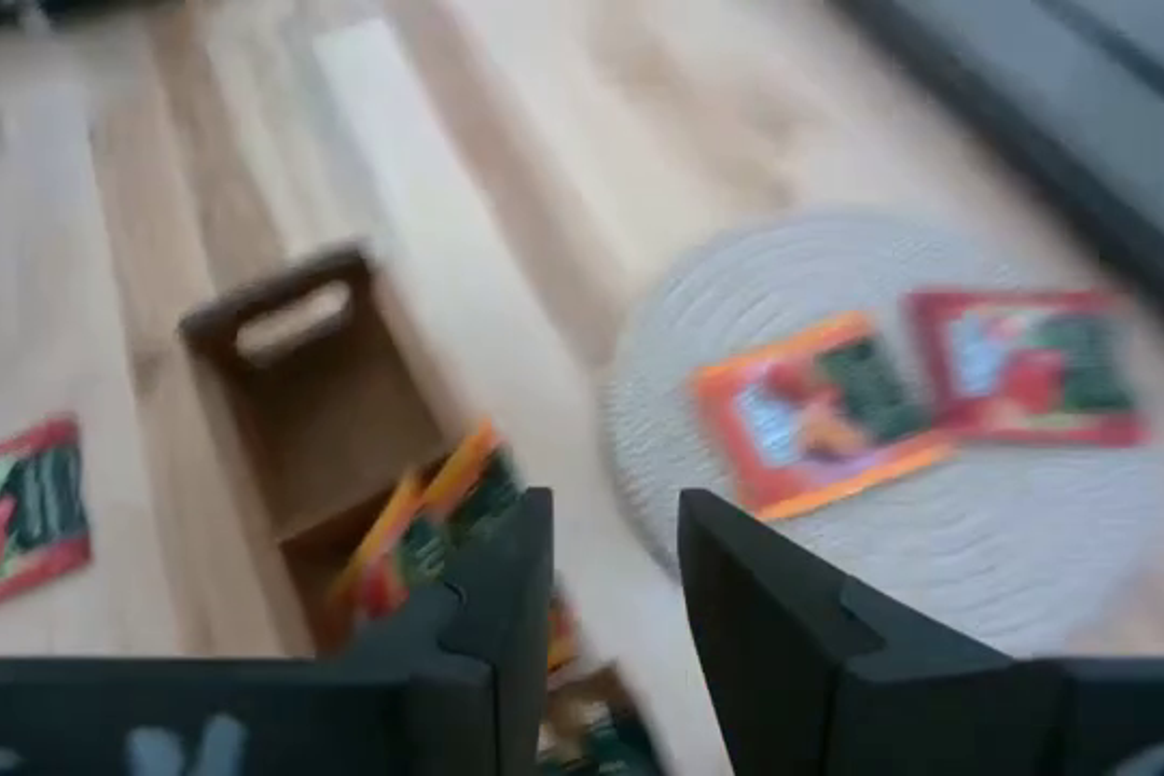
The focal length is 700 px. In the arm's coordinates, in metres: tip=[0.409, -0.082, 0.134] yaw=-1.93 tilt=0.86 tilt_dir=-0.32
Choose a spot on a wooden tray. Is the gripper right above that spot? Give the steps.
Wooden tray: pixel (292, 341)
Spot straight below the gripper: (601, 654)
Offset right in the image ~ -0.115 m
Offset up in the image ~ 0.106 m
Image right, in the arm's axes = (cos(yaw), sin(yaw)) = (cos(-1.93), sin(-1.93)) = (-0.352, -0.936)
Image up, in the arm's axes = (-sin(yaw), cos(yaw)) = (0.936, -0.352)
Move = offset right * image right + offset up * image up = -0.115 * (-0.352, -0.936) + 0.106 * (0.936, -0.352) = (0.140, 0.070) m
Target = tip + move = (0.409, -0.082) + (0.140, 0.070) = (0.549, -0.012) m
Distance to move = sqrt(0.140**2 + 0.070**2) = 0.157 m
Lined up (within 0.02 m)? 0.157 >= 0.02, so no
